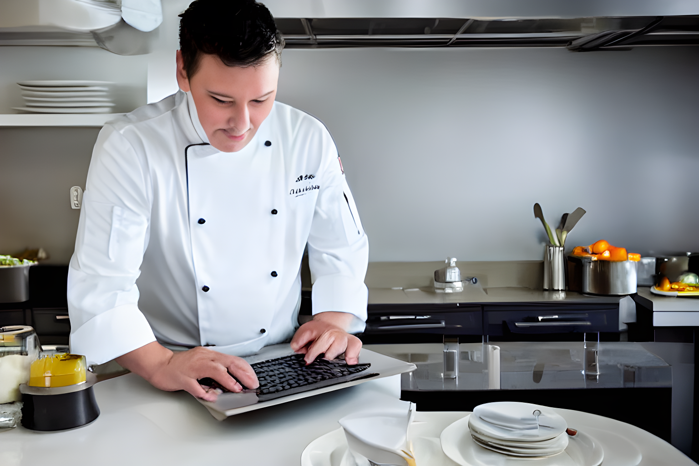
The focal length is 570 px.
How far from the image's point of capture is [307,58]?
9.87ft

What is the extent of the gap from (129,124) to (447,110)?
6.74 feet

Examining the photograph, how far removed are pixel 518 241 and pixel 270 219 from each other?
6.61 feet

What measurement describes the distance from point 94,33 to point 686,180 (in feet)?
10.3

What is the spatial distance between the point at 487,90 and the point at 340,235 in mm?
1836

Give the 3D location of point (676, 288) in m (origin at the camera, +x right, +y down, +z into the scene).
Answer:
(1.59, 0.27, 2.75)

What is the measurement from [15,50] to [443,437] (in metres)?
2.94

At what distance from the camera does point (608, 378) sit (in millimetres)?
1221

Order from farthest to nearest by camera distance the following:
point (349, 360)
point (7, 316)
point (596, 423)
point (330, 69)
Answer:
point (330, 69), point (7, 316), point (349, 360), point (596, 423)

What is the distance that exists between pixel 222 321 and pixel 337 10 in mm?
1521

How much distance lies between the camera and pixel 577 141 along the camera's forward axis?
310 centimetres

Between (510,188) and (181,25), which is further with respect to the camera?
(510,188)

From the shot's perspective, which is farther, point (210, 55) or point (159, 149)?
point (159, 149)

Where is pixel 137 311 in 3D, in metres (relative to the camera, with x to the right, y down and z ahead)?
(-0.44, 0.16, 1.18)

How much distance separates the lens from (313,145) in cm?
152

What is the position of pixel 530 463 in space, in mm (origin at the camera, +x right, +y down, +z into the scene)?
(241, 308, 755)

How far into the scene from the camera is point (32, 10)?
2.51 metres

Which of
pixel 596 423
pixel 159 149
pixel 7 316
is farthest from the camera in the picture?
pixel 7 316

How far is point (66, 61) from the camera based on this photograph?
2.79m

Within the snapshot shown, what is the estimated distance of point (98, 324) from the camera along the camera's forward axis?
3.72 ft

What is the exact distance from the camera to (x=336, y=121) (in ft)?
10.0

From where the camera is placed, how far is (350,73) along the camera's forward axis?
3.02 metres

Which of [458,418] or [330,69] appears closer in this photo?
[458,418]
